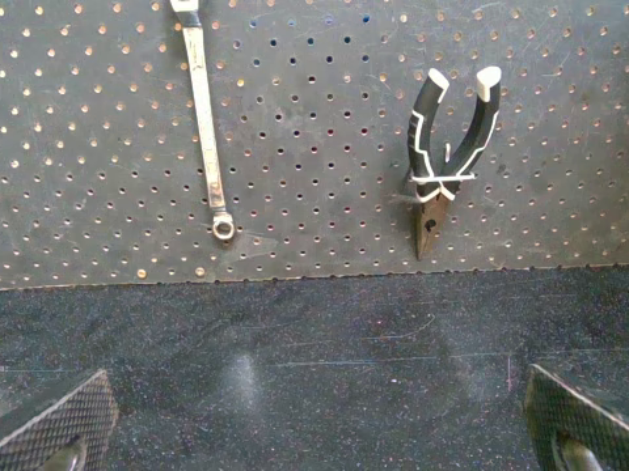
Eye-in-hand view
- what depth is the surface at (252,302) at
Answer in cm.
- Around 35.7 centimeters
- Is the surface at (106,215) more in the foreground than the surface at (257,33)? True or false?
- False
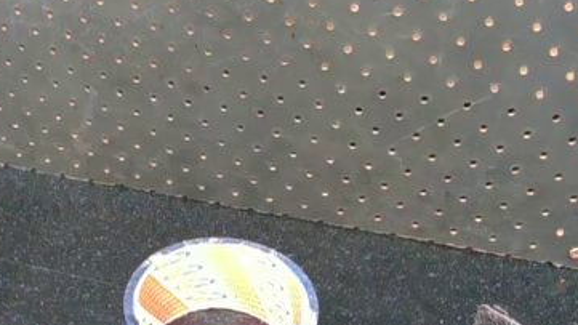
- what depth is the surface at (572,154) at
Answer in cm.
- Around 34.3 centimeters
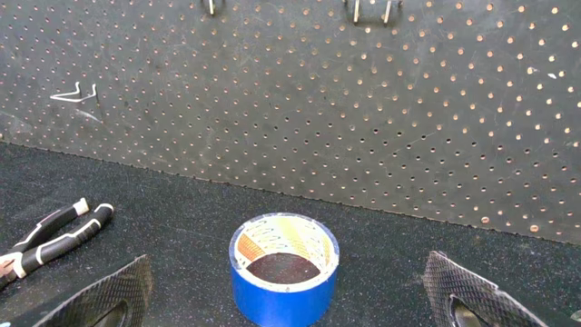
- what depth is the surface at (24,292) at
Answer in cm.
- Around 26.0 centimeters
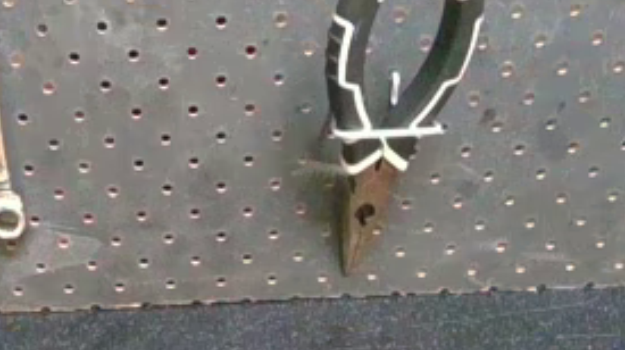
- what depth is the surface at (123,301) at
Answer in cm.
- Around 36.7 centimeters
